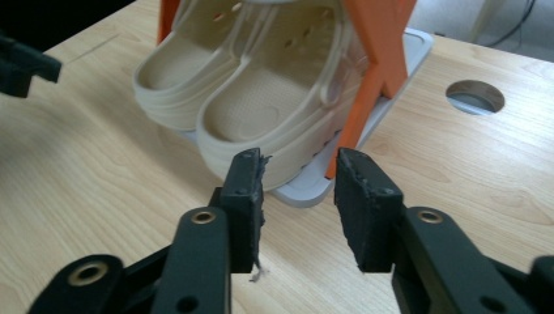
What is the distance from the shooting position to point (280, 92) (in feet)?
0.82

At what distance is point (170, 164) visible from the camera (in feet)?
0.90

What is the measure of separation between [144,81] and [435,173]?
0.884ft

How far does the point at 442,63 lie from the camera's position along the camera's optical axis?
30.8 centimetres

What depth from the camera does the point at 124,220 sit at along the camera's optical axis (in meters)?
0.24

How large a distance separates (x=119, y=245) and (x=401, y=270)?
22.9 centimetres

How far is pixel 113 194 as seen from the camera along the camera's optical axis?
261 millimetres

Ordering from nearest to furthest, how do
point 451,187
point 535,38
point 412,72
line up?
point 451,187
point 412,72
point 535,38

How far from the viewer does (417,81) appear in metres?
0.30

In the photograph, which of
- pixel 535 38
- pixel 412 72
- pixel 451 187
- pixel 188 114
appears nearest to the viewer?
pixel 451 187

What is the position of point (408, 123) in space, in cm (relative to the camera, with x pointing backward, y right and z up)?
(-26.6, 12.4, 3.1)

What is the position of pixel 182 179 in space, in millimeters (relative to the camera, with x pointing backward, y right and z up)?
(-261, -86, -21)

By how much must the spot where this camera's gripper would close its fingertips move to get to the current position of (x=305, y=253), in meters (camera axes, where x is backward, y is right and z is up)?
(-0.095, 0.012, -0.064)

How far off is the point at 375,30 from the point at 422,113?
0.13 meters

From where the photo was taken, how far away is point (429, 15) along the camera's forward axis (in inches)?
58.30

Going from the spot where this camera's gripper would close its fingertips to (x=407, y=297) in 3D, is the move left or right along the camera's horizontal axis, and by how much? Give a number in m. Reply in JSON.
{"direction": "right", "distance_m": 0.022}

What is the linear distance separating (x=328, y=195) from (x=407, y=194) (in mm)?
61

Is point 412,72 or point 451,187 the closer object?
point 451,187

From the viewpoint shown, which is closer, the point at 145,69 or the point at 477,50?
the point at 145,69

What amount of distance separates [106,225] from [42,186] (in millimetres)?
97

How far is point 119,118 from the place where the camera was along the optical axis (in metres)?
0.32

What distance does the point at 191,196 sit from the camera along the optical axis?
0.25m

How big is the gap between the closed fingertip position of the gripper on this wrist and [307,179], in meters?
0.12

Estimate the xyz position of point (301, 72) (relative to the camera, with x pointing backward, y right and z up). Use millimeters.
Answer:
(-266, 23, 79)

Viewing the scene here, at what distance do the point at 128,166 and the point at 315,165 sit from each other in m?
0.18

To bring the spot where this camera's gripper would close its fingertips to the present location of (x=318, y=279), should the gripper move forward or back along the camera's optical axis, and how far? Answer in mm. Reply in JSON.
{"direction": "forward", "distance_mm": 84}
